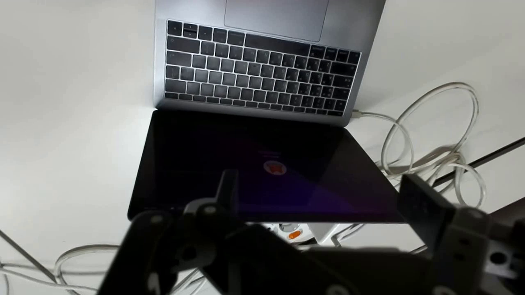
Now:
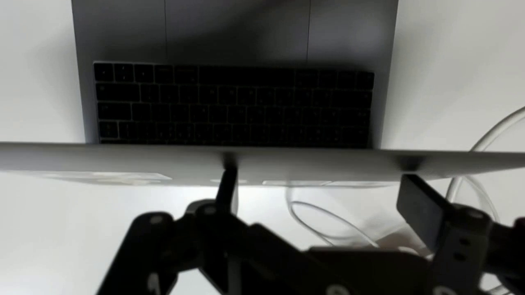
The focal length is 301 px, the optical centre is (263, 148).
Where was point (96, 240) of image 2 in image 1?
hidden
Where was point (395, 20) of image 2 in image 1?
[379, 18]
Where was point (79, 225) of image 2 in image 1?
[139, 141]
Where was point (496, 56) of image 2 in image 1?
[433, 50]
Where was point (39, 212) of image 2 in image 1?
[109, 129]
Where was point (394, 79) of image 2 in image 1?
[371, 58]
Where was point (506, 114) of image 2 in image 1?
[430, 89]
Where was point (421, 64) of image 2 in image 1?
[389, 50]
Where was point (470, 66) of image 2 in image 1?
[417, 55]
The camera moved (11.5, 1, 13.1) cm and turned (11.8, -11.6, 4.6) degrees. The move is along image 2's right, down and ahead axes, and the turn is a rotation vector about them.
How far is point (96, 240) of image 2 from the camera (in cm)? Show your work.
In image 1: hidden, so can't triangulate
Estimated depth ~ 33.4 cm
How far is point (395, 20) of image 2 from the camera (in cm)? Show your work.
In image 1: (379, 18)
Lens distortion: small
Without the rotation = (379, 18) rotated by (-11.8, 11.6, -4.6) degrees = (435, 66)
Disparity in y = 66 - 20 = 46 px
Pixels from centre = 66 - 148 = -82 px
Depth = (focal length * move down - pixels from centre * move ahead) / disparity = (301 * 1 - (-82) * 13.1) / 46 = (301 - (-1074.2)) / 46 = 1375.2 / 46 = 29.9 cm
